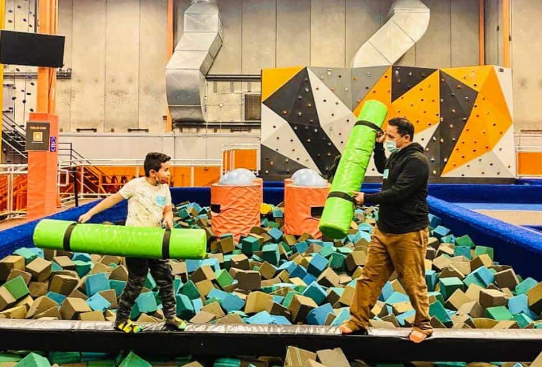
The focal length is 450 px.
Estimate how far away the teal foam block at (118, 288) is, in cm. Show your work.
Opposite edges: (117, 280), (117, 296)
Physical size ≈ 12.4 cm
Size in the image = 296 - 280 = 16 px
Depth = focal length · physical size / size in the image = 450 · 12.4 / 16 = 348.8 cm
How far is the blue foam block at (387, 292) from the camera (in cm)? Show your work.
Opposite edges: (391, 282), (379, 300)
Physical size ≈ 15.8 cm
Size in the image = √((391 - 379)² + (300 - 282)²) = 22 px
Depth = focal length · physical size / size in the image = 450 · 15.8 / 22 = 323.2 cm
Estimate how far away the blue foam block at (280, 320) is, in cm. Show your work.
Opposite edges: (271, 322), (291, 323)
Physical size ≈ 12.0 cm
Size in the image = √((291 - 271)² + (323 - 322)²) = 20 px
Depth = focal length · physical size / size in the image = 450 · 12.0 / 20 = 270.0 cm
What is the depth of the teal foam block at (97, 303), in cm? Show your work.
Opposite edges: (92, 295), (105, 311)
Physical size ≈ 13.0 cm
Size in the image = √((105 - 92)² + (311 - 295)²) = 21 px
Depth = focal length · physical size / size in the image = 450 · 13.0 / 21 = 278.6 cm
